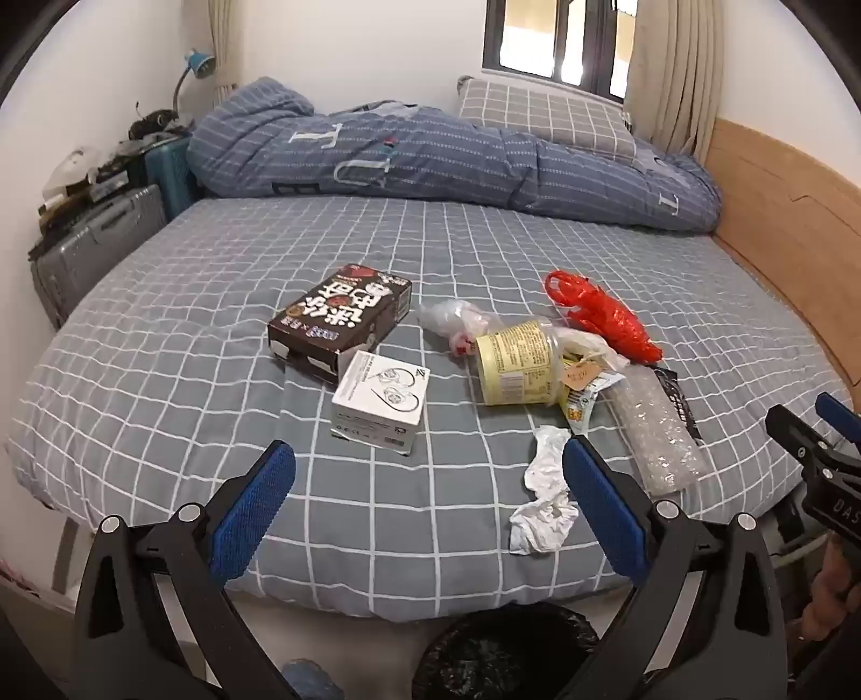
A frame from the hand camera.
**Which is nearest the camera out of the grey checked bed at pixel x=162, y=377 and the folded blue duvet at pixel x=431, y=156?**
The grey checked bed is closer.

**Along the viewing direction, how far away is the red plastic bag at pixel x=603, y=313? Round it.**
Close to 37 centimeters.

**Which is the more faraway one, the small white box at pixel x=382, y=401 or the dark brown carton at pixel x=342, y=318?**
I'd go with the dark brown carton.

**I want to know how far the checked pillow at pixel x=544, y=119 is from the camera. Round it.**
Looks like 83 centimeters.

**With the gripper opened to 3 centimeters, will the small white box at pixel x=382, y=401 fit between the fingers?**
no

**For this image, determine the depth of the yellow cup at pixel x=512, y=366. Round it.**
28 centimeters or so.

